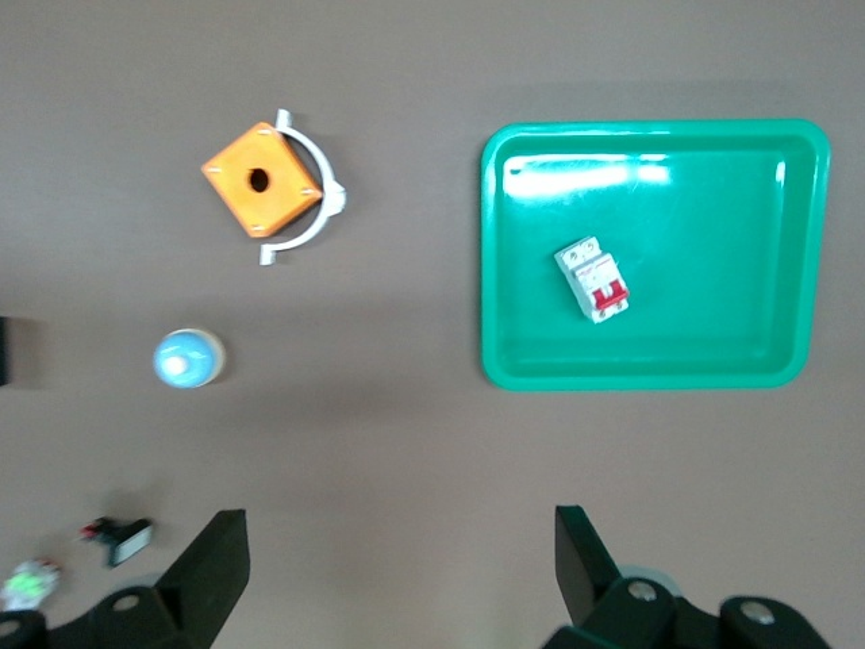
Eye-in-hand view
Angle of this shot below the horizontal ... 80°
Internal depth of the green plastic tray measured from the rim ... 27 millimetres
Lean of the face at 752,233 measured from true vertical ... 90°
